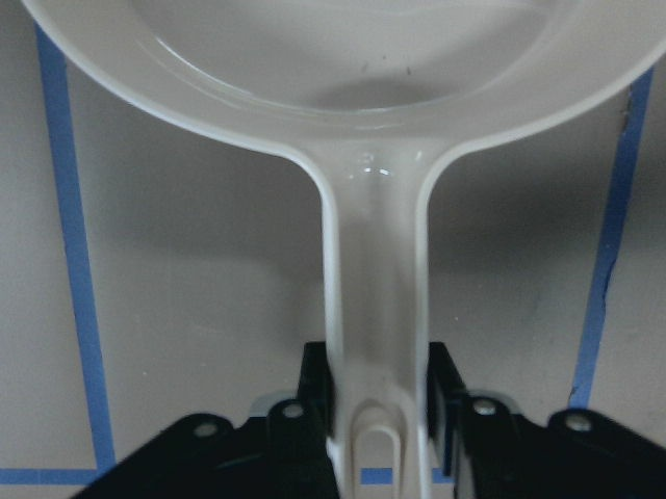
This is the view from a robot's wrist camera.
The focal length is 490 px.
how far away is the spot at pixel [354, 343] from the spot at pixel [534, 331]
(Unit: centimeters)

Approximately 12.2 cm

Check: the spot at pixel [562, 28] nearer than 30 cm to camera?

Yes

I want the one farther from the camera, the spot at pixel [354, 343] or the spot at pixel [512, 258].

The spot at pixel [512, 258]

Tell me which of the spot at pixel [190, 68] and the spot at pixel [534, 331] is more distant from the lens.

The spot at pixel [534, 331]

